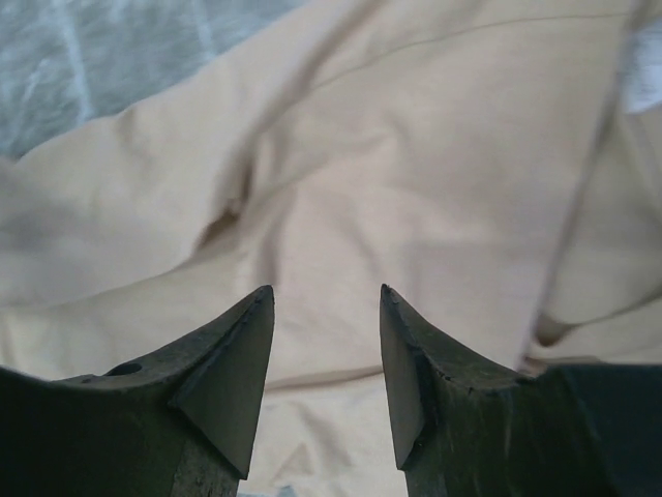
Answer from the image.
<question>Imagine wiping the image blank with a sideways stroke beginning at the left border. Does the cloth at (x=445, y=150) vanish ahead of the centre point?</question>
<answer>no</answer>
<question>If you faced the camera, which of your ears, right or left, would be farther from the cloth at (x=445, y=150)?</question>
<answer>right</answer>
